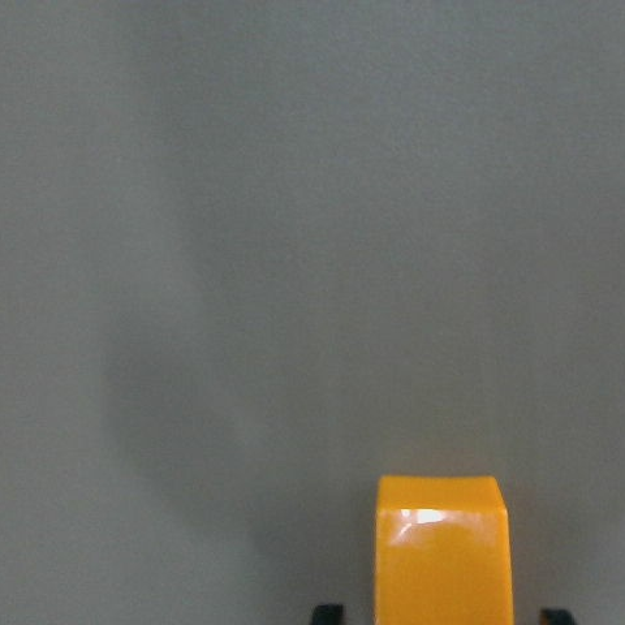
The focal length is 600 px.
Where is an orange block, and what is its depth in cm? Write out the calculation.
Location: (444, 572)
Edges: (376, 550), (508, 550)
Size in pixels = 508 − 376 = 132 px
Actual size ≈ 3.1 cm
Distance = focal length × actual size ÷ size in pixels = 600 × 3.1 ÷ 132 = 14.1 cm
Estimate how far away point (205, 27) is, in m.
0.146
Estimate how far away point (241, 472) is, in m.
0.161
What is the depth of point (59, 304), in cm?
15.6
